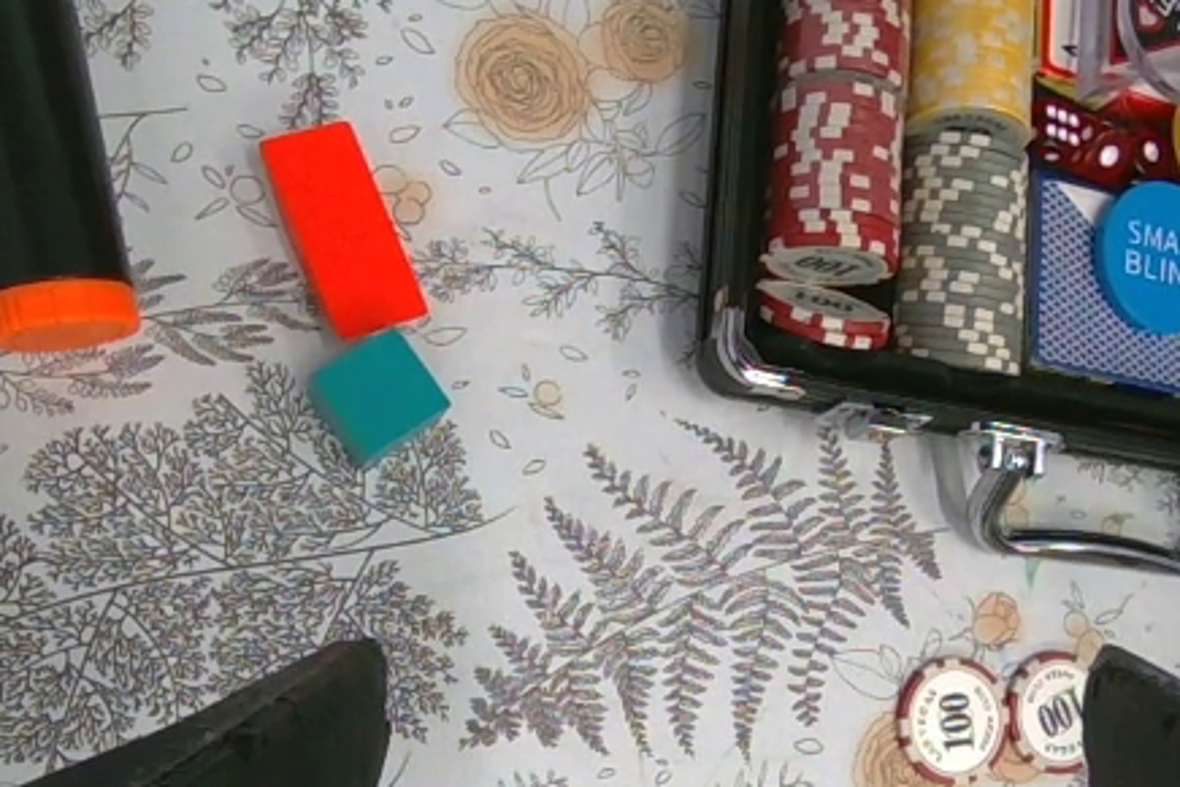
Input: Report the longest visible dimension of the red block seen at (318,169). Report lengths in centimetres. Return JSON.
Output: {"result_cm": 5.4}
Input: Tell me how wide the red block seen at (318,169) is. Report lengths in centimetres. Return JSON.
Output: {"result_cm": 2.5}
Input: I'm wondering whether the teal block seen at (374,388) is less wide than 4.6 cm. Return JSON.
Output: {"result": true}
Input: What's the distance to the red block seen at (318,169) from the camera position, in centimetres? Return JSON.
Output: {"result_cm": 29.6}
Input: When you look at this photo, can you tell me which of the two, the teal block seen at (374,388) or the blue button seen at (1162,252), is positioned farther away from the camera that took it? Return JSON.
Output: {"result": "blue button"}
